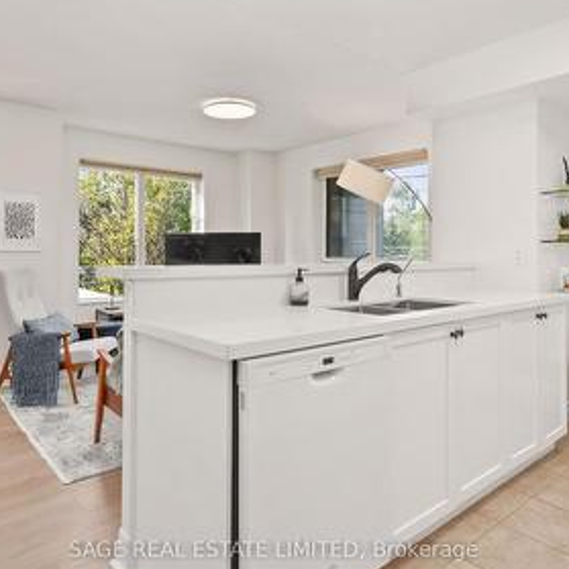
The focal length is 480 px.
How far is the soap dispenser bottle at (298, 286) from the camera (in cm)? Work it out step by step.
Edges: (298, 267), (298, 306)
Real size ≈ 16.9 cm
Size in the image = 306 - 267 = 39 px
Depth = focal length × real size / size in the image = 480 × 16.9 / 39 = 208.0 cm
